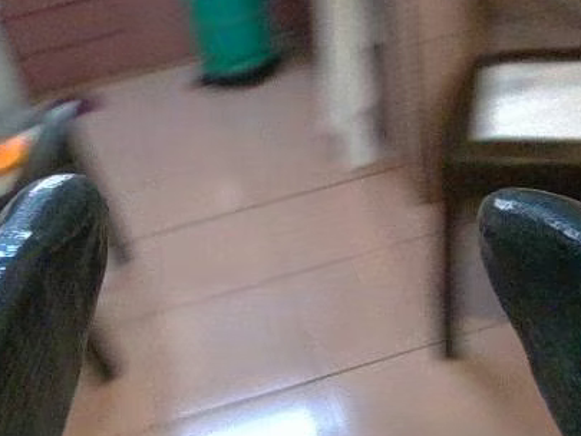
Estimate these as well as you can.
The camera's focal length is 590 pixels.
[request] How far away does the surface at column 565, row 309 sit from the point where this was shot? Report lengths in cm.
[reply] 8.1 cm
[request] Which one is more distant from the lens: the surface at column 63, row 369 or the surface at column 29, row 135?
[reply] the surface at column 29, row 135
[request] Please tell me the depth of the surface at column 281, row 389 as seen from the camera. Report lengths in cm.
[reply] 101.2 cm
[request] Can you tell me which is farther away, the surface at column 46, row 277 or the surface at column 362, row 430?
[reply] the surface at column 362, row 430
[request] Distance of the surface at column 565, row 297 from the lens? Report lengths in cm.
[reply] 8.1 cm
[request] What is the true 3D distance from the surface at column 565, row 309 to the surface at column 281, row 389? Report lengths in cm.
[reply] 97.3 cm
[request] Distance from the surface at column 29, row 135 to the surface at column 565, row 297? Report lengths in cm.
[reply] 107.1 cm
